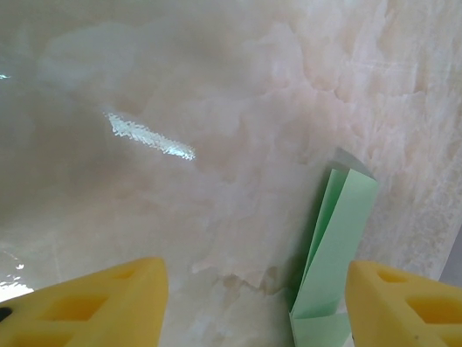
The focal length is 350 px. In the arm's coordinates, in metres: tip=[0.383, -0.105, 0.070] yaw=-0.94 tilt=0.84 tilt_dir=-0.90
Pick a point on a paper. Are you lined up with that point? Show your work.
Paper: at (321, 330)
Going straight down, the gripper lands at: (147, 200)
Error right in the image ≈ 0.120 m
Error up in the image ≈ -0.168 m
Image right, in the arm's axes = (cos(yaw), sin(yaw)) = (cos(-0.94), sin(-0.94)) = (0.590, -0.808)
Image up, in the arm's axes = (-sin(yaw), cos(yaw)) = (0.808, 0.590)
Move = error right × image right + error up × image up = 0.120 × (0.590, -0.808) + (-0.168) × (0.808, 0.590) = (-0.065, -0.196) m
Goal = tip + move = (0.383, -0.105) + (-0.065, -0.196) = (0.318, -0.301) m
Distance to move = √((-0.065)² + (-0.196)²) = 0.206 m
Lined up (within 0.02 m)? 0.206 ≥ 0.02, so no
